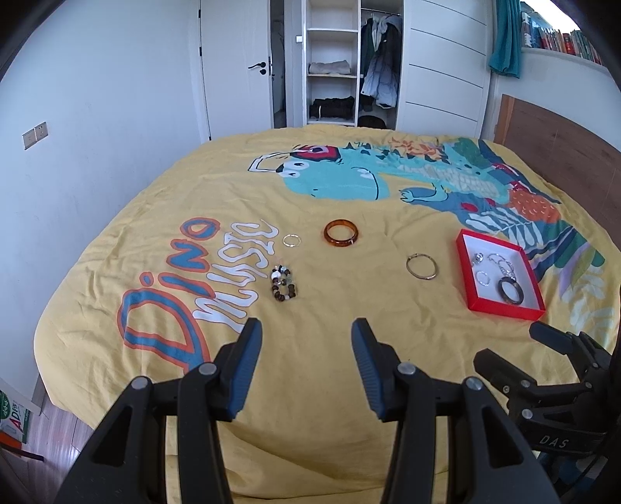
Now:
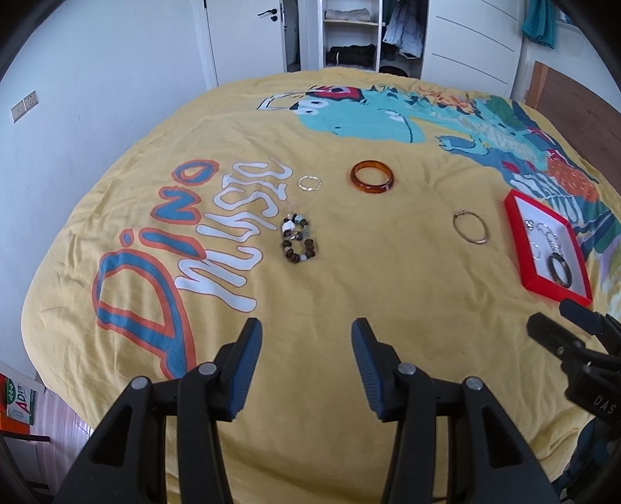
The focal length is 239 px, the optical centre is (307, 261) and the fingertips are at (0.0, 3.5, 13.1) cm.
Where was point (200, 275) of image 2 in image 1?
[213, 309]
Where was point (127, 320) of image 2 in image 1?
[154, 341]
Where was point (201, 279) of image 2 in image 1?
[213, 312]
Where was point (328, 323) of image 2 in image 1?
[306, 343]
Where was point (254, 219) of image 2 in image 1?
[250, 270]
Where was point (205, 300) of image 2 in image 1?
[218, 326]
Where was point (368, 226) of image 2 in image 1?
[336, 272]
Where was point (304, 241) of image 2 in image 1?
[287, 286]
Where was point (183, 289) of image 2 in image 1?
[200, 319]
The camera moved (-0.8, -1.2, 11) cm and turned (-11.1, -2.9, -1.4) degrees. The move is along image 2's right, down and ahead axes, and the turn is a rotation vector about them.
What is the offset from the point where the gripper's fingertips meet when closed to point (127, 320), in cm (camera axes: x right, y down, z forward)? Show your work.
In image 1: (154, 341)
Lens distortion: too large to triangulate
Depth by eye ≈ 21.6 cm
Right of the camera ≈ -21.3 cm
Down from the camera ≈ 7.0 cm
Offset = (right, down, depth) - fingertips = (-21.3, 7.0, 21.6) - (0.0, 3.5, 13.1) = (-21.3, 3.5, 8.5) cm
Would the fingertips close on that exact spot? no
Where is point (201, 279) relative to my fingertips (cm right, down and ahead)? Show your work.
In image 1: (213, 312)
Lens distortion: small
Corrected for the turn = (213, 312) rotated by (11.1, 2.9, 1.4) degrees = (228, 262)
Parallax in x = 228 - 201 = 27 px
Pixels from centre = 228 - 307 = -79 px
Depth = (focal length × move right - pixels from centre × move ahead) / parallax = (239 × (-0.8) - (-79) × 11) / 27 = (-191.2 - (-869)) / 27 = 677.8 / 27 = 25.1 cm
Right of the camera ≈ -12.0 cm
Down from the camera ≈ 2.0 cm
Offset = (right, down, depth) - fingertips = (-12.0, 2.0, 25.1) - (0.0, 3.5, 13.1) = (-12.0, -1.5, 12.0) cm
Would the fingertips close on that exact spot? no
